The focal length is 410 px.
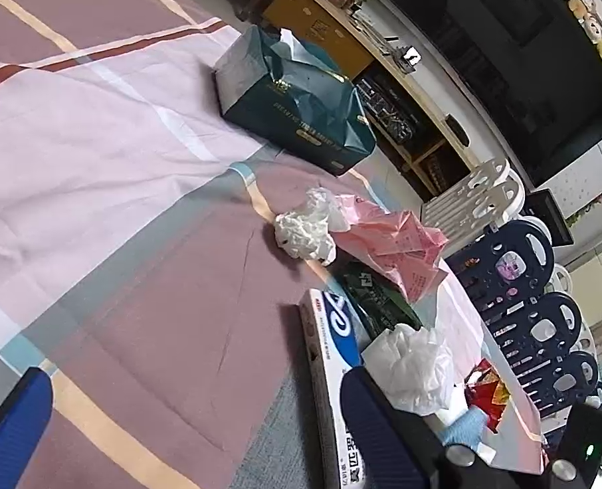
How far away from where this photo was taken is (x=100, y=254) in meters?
0.193

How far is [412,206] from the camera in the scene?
2.262 metres

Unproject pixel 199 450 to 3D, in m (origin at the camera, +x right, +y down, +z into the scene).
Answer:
(-0.045, 0.101, 0.177)

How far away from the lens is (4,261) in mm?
144

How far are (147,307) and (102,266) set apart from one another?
3.2cm

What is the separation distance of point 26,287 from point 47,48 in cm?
20.7

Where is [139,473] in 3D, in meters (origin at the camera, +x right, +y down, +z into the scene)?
(-0.066, 0.102, 0.149)

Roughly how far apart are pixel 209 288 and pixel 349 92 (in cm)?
27.2

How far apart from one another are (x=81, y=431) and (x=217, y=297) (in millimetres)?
116

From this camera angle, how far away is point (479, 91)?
2350 mm

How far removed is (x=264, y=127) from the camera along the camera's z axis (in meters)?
0.367

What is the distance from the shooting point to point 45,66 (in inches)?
9.11

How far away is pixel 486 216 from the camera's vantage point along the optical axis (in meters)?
1.610

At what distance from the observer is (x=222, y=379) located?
21.0 centimetres

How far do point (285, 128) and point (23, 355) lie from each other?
11.75 inches

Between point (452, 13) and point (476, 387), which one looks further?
point (452, 13)

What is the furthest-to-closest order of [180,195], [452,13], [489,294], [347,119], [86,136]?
[452,13]
[489,294]
[347,119]
[180,195]
[86,136]

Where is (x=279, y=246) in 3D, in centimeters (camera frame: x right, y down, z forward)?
(-1.6, 0.2, 30.6)

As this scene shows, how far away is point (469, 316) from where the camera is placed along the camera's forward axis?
1.858 feet

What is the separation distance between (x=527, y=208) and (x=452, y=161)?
29.15 inches

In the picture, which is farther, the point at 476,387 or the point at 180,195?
the point at 476,387

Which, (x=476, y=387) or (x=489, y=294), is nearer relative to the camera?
(x=476, y=387)

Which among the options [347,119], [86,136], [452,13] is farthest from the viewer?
[452,13]
